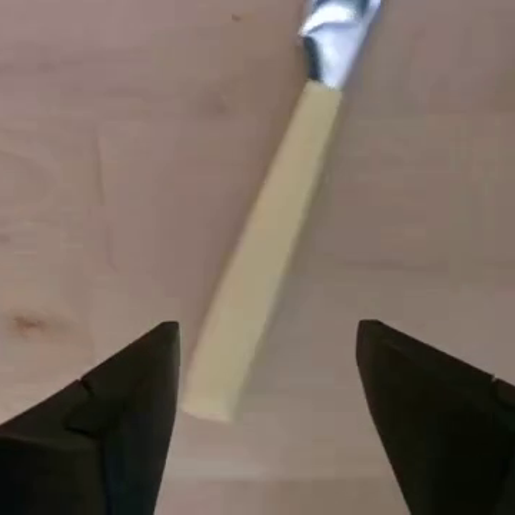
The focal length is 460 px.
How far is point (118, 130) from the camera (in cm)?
13.6
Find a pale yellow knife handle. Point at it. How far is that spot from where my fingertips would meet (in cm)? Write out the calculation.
Where the fingertips would meet: pixel (267, 337), depth ≈ 10.9 cm
Pale yellow knife handle: pixel (241, 309), depth ≈ 15.5 cm
Ahead = object depth - fingertip depth = 15.5 - 10.9 = 4.6 cm
Right of the fingertips ≈ -0.4 cm
Down from the fingertips ≈ -0.2 cm
Total distance = sqrt(ahead^2 + right^2 + down^2) = sqrt(4.6^2 + (-0.4)^2 + (-0.2)^2) = 4.6 cm
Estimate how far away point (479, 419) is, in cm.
6.3
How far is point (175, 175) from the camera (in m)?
0.140
